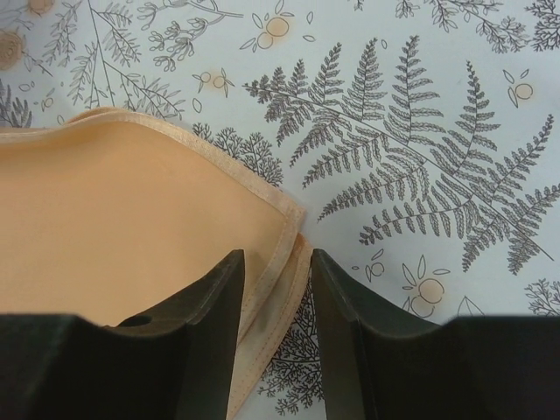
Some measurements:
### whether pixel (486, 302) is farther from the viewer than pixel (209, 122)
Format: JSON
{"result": false}

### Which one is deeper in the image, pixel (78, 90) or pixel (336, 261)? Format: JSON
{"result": "pixel (78, 90)"}

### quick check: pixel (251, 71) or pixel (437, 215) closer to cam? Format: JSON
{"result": "pixel (437, 215)"}

